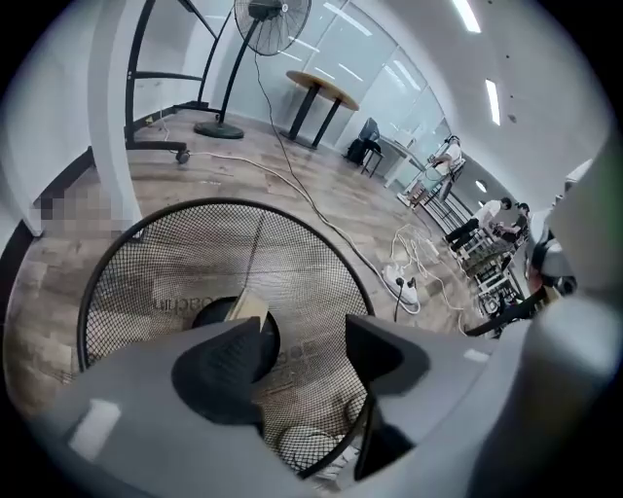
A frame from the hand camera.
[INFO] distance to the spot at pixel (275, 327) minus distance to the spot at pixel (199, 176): -7.6 inches
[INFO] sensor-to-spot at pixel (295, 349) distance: 12.2 inches
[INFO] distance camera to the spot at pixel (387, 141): 86.9 inches
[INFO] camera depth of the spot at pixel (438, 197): 137.8 inches
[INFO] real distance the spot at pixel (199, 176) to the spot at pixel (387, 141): 122.5 inches
